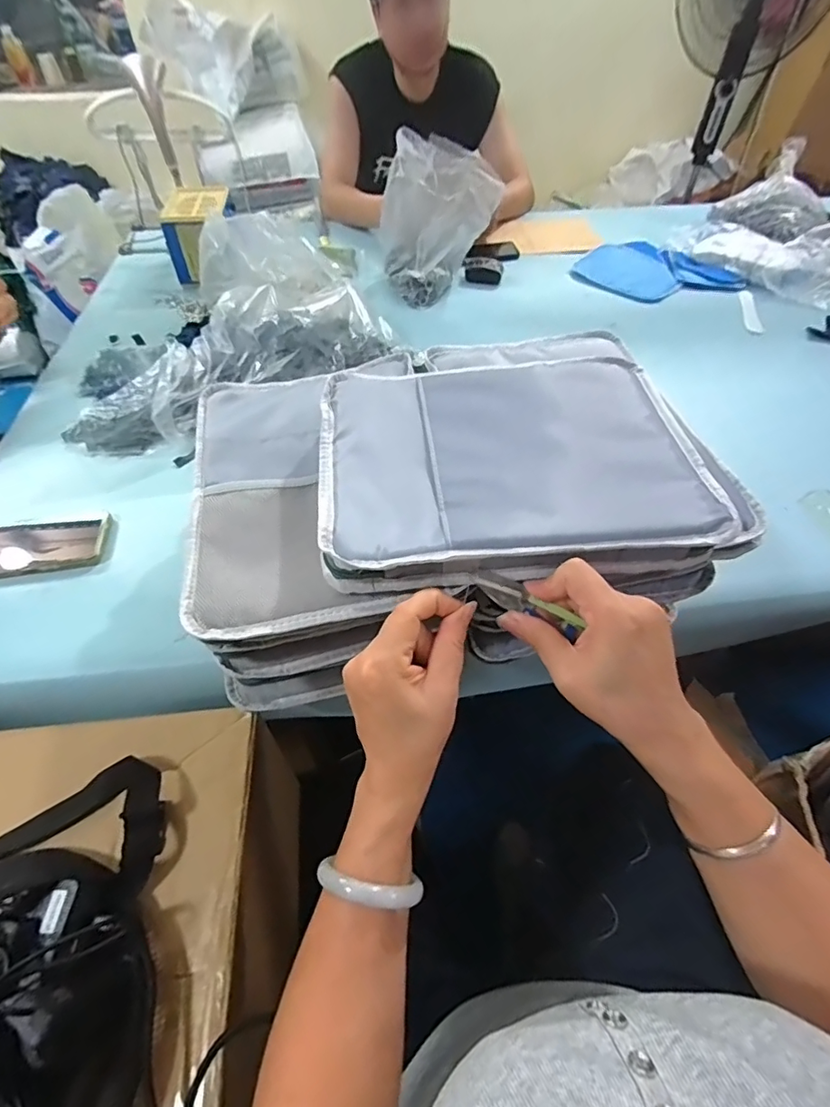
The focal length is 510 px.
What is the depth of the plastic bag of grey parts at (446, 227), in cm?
92.6
